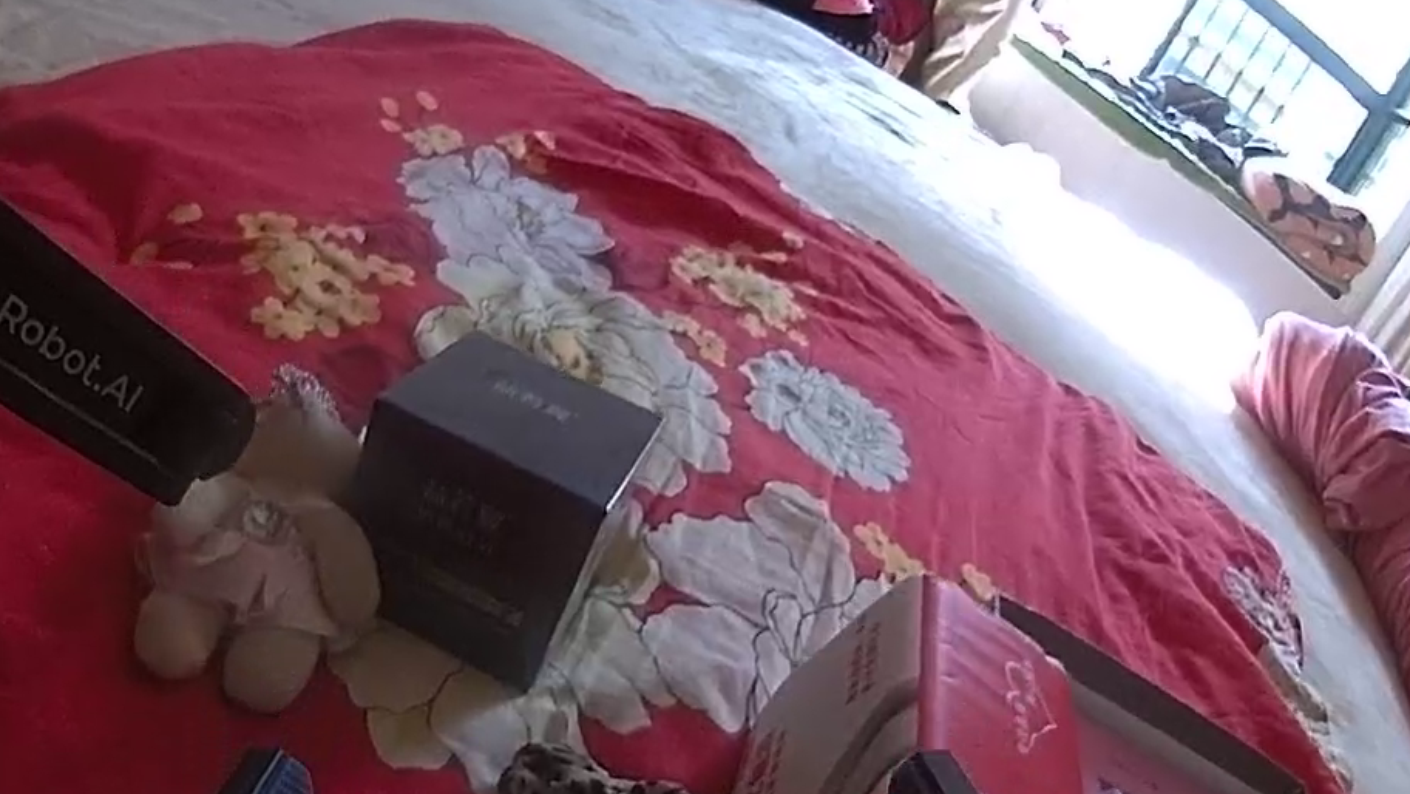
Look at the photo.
> If the camera rolled a full turn around its lens axis, which side of the image would the bear be on, left or right? Return JSON.
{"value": "left"}
> In a 1x2 grid whose cells are indexed by increasing x, which cell contains the bear, column 0 or column 1? Return JSON.
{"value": "column 0"}
